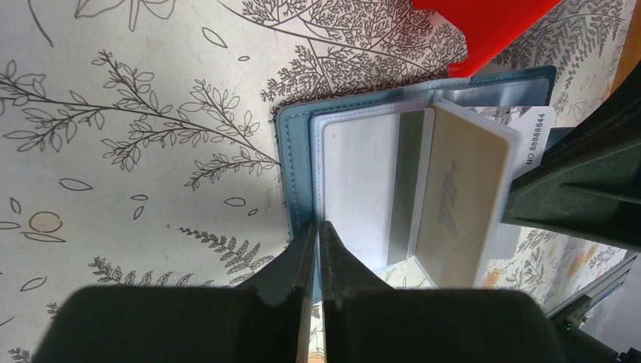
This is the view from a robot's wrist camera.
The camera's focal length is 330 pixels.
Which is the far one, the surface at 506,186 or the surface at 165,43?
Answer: surface at 506,186
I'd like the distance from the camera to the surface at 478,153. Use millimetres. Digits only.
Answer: 132
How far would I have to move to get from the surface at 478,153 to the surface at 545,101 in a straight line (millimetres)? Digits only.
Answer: 88
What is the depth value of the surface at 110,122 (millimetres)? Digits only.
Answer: 97
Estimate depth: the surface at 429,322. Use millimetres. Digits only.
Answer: 31
